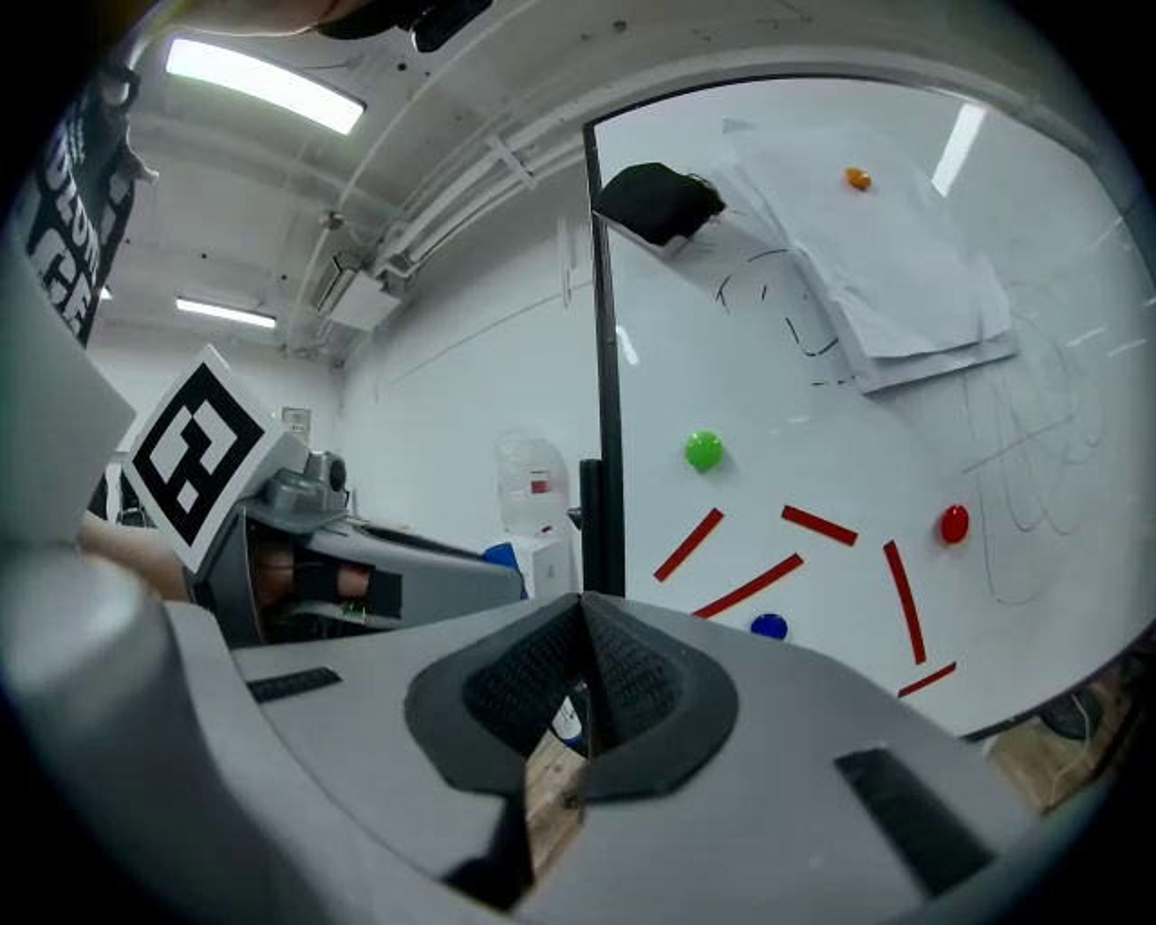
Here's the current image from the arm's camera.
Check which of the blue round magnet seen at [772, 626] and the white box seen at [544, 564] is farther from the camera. The white box
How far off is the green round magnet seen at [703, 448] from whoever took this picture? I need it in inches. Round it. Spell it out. Eight inches
